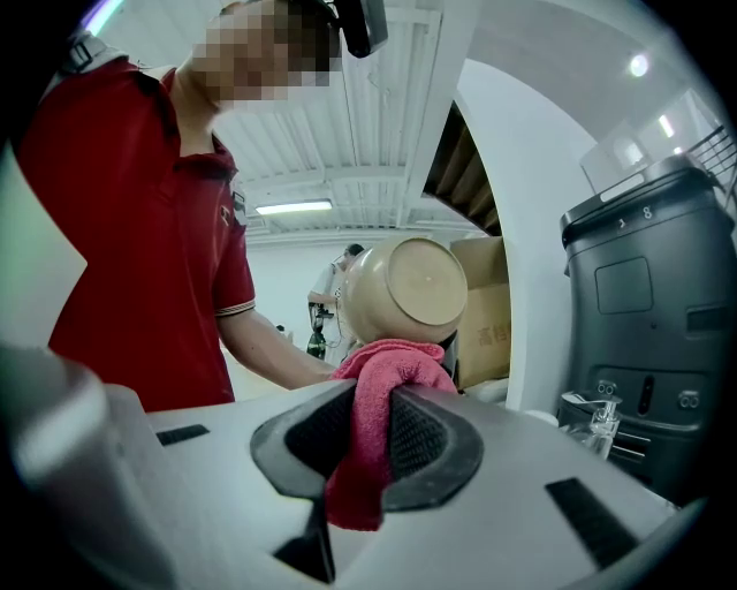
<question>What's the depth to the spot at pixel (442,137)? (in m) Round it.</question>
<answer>1.36 metres.</answer>
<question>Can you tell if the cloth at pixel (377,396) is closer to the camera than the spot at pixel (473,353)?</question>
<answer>Yes.</answer>
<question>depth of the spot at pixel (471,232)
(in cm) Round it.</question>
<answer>300 centimetres.</answer>
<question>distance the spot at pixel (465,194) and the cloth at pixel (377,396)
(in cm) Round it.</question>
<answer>261 centimetres.</answer>
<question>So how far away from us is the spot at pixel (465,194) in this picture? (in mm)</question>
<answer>1939 millimetres.</answer>
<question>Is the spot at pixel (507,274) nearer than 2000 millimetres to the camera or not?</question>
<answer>Yes.</answer>
